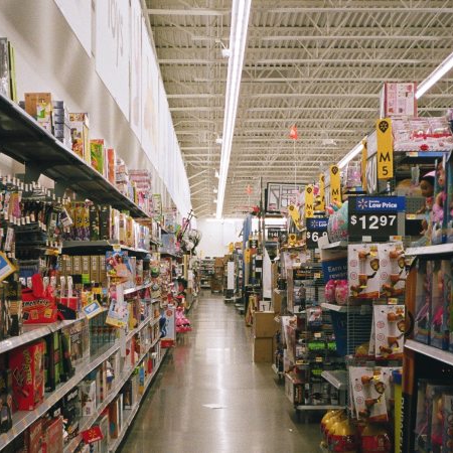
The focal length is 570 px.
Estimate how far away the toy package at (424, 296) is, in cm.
260.5
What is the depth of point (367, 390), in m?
3.832
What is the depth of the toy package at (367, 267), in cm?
395.9
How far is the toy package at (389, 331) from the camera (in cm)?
386.1
